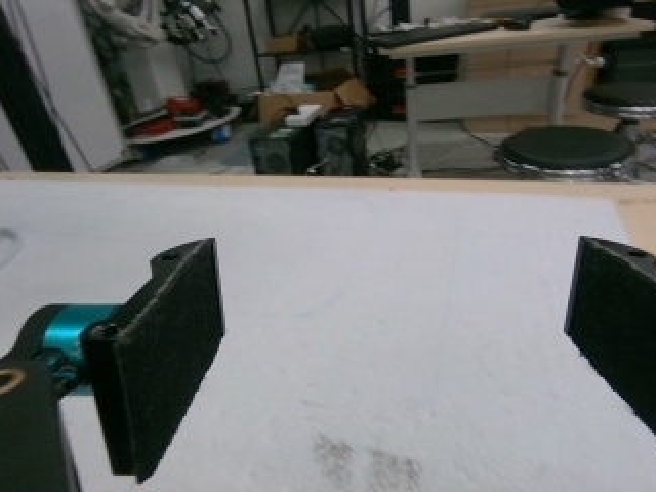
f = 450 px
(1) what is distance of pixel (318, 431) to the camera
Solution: 0.223 m.
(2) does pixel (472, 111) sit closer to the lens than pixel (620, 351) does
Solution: No.
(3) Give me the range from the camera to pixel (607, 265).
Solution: 0.087 m.
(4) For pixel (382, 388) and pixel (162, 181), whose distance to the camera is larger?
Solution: Pixel (162, 181).
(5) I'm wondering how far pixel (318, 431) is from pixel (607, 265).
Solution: 0.173 m.
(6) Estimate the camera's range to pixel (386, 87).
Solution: 2.824 m.
